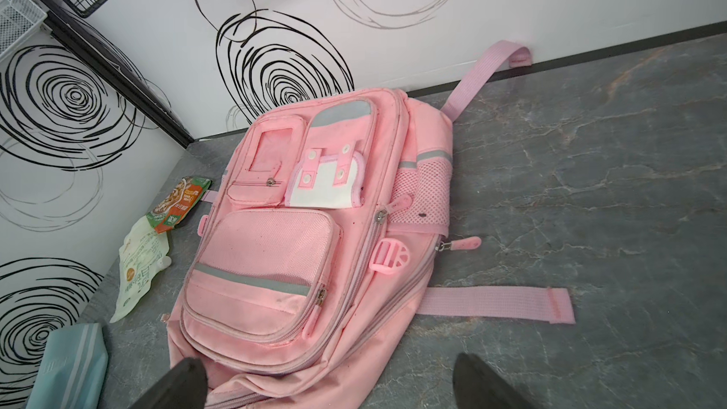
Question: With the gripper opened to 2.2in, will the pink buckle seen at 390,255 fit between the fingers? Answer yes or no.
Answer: Yes.

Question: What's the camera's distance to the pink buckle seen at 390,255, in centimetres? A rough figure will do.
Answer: 28cm.

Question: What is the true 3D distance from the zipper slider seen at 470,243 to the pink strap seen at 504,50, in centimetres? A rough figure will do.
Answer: 23cm.

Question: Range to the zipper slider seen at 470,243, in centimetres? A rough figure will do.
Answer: 28cm.

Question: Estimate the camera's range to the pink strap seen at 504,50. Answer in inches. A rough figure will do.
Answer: 14in.

